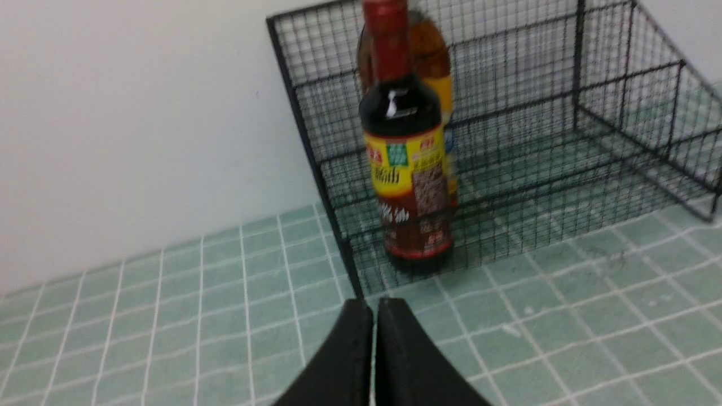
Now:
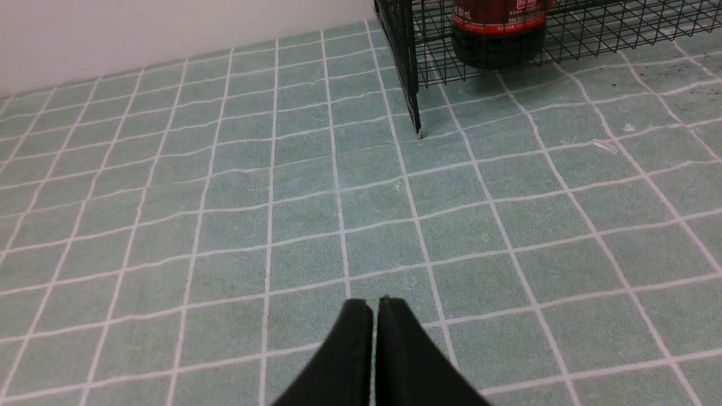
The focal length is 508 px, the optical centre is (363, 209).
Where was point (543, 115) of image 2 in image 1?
[462, 303]
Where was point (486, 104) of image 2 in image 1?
[419, 290]
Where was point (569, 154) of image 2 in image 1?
[486, 338]
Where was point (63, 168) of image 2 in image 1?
[63, 377]
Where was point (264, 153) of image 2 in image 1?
[242, 349]
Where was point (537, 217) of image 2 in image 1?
hidden
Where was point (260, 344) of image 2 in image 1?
out of view
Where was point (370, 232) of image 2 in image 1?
out of view
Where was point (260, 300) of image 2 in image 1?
out of view
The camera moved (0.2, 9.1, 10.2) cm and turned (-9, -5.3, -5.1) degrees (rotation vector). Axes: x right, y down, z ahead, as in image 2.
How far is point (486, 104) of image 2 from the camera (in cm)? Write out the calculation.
In image 1: (419, 290)
Lens distortion: small
With the camera's turn undone = (419, 290) rotated by (9, 5.3, 5.1) degrees = (462, 217)
Shift in y = 217 - 104 = 113 px
Pixels from centre = 217 - 209 = 8 px
Depth = (focal length · move down - pixels from centre · move ahead) / shift = (508 · 9.1 - 8 · 10.2) / 113 = (4622.8 - 81.6) / 113 = 4541.2 / 113 = 40.2 cm
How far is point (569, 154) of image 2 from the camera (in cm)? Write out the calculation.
In image 1: (486, 338)
Lens distortion: small
With the camera's turn undone = (486, 338) rotated by (9, 5.3, 5.1) degrees = (524, 270)
Shift in y = 270 - 154 = 116 px
Pixels from centre = 270 - 209 = 61 px
Depth = (focal length · move down - pixels from centre · move ahead) / shift = (508 · 9.1 - 61 · 10.2) / 116 = (4622.8 - 622.2) / 116 = 4000.6 / 116 = 34.5 cm
